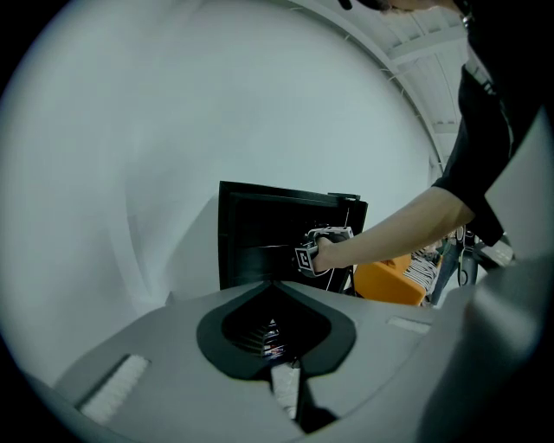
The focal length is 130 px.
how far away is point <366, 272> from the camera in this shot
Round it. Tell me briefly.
107 centimeters, roughly.
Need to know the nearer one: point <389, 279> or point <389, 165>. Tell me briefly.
Point <389, 279>, by the look of it.
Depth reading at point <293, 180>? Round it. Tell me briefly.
I'd estimate 71 centimeters.
